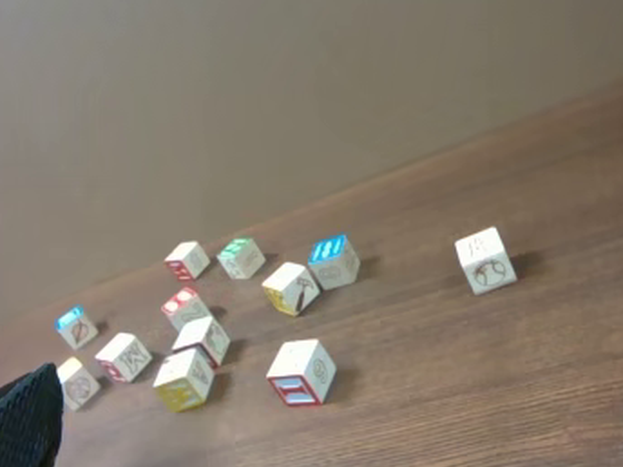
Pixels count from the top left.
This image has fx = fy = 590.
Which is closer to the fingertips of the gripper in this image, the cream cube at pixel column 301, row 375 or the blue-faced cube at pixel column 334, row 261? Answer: the cream cube
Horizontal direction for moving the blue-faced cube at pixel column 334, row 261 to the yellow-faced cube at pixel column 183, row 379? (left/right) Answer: left
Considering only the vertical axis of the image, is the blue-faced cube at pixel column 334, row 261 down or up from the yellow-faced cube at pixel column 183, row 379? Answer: up
